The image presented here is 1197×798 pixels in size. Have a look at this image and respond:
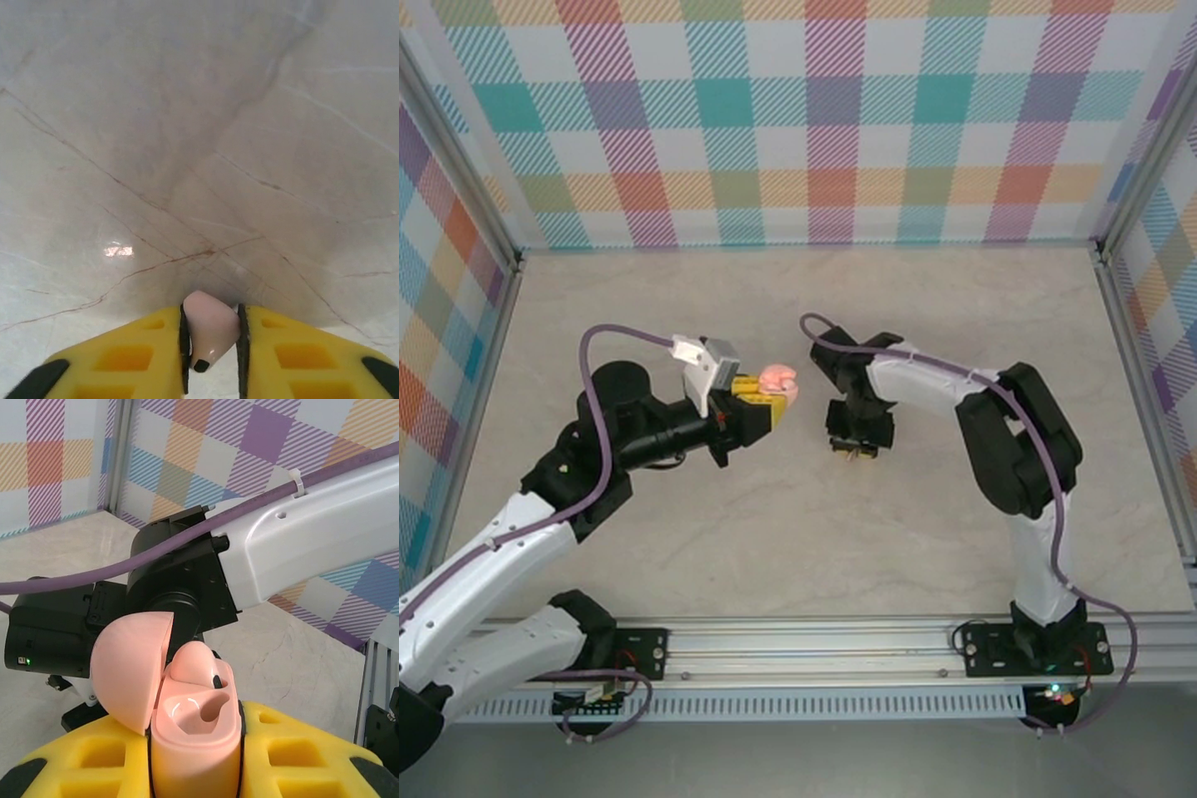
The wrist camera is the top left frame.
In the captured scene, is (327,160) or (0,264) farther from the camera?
(0,264)

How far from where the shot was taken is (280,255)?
81 mm

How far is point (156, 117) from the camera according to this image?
0.068 m

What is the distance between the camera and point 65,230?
0.275ft

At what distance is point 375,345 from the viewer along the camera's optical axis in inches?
3.65

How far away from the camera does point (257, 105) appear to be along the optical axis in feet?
0.214

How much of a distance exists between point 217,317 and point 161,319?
0.015 m

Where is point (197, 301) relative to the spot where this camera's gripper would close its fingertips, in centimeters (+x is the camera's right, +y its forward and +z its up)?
(-0.4, -0.5, 0.8)

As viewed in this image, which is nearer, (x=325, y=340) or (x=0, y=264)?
(x=325, y=340)

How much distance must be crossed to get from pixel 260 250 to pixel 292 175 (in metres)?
0.021

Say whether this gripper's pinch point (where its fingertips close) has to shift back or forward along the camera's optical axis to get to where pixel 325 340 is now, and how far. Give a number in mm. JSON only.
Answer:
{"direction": "back", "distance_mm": 25}

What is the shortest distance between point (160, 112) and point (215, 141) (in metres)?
0.013

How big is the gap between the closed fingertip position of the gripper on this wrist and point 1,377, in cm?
8.3

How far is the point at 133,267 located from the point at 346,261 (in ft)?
0.180

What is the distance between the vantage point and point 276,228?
7.8cm

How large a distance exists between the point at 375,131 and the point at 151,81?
46 mm

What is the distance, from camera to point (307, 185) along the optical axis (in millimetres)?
72

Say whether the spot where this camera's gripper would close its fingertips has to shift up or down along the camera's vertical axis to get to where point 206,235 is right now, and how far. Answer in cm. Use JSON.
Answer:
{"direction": "up", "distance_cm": 2.7}

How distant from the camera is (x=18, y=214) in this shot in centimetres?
8.3

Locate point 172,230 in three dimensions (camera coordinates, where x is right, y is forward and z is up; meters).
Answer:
(-0.007, 0.081, -0.007)

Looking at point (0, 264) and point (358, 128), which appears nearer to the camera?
point (358, 128)

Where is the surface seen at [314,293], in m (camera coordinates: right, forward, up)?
(0.031, 0.086, -0.025)

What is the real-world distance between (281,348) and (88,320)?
0.195 ft

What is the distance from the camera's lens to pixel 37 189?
0.079 meters

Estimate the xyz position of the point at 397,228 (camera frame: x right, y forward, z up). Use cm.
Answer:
(4.6, 7.5, -0.7)
